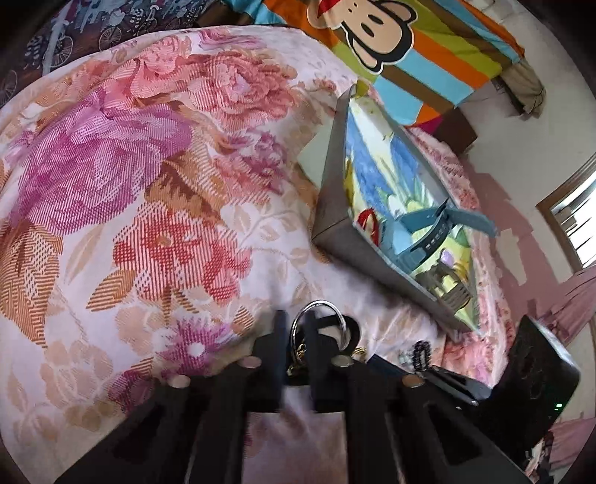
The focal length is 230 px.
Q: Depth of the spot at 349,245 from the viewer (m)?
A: 0.14
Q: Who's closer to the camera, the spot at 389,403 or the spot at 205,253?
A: spot at 389,403
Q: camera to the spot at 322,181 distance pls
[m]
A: 0.17
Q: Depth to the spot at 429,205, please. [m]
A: 0.33
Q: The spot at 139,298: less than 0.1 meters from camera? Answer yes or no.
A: yes
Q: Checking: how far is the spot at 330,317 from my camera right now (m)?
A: 0.14
